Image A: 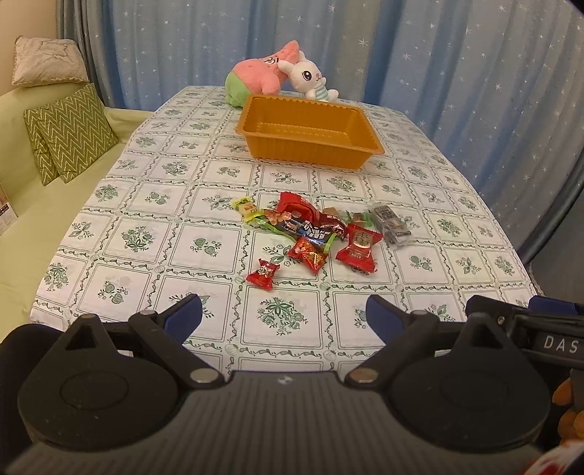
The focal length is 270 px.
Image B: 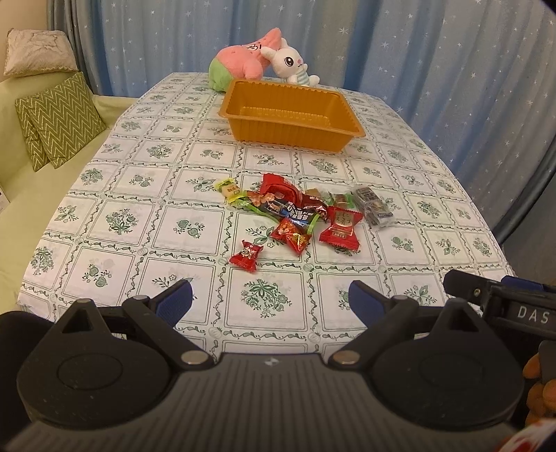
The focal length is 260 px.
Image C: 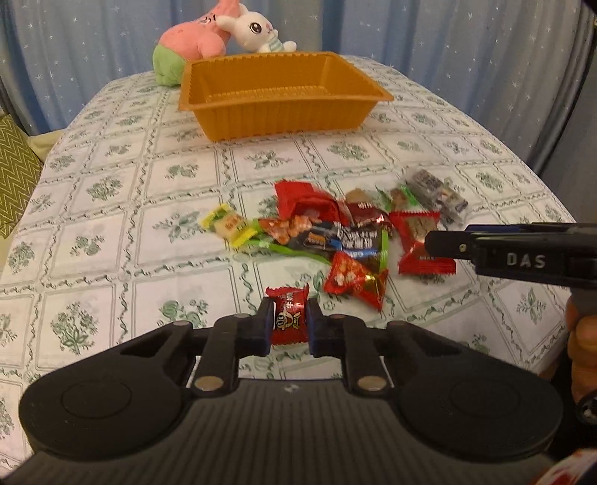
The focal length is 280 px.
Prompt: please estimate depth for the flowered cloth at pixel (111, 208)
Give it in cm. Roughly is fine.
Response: It's about 25 centimetres away.

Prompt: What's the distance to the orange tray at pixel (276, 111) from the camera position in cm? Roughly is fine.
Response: The depth is 31 centimetres.

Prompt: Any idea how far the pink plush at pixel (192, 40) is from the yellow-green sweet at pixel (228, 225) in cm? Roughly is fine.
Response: That's roughly 42 centimetres.

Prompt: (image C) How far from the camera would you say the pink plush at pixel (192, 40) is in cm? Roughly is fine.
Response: The camera is 41 centimetres from the pink plush at pixel (192, 40).

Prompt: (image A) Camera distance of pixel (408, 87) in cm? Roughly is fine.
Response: I'd say 85 centimetres.

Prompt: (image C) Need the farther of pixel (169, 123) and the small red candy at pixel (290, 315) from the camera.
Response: Pixel (169, 123), it's more distant.

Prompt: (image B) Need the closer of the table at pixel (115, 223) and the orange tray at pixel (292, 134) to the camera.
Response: The table is nearer.

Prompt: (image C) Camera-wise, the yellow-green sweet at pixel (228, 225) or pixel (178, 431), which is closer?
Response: Pixel (178, 431) sits closer.

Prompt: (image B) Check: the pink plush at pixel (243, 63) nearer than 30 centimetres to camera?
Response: Nope.

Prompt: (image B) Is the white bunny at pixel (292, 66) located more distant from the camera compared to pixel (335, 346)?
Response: Yep.

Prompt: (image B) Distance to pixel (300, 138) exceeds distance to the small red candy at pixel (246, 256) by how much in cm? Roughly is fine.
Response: Around 18 centimetres, I think.

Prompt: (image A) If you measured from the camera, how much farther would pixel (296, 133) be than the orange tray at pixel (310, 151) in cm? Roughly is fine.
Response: By about 12 centimetres.

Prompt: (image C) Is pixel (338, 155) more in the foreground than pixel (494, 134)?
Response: Yep.

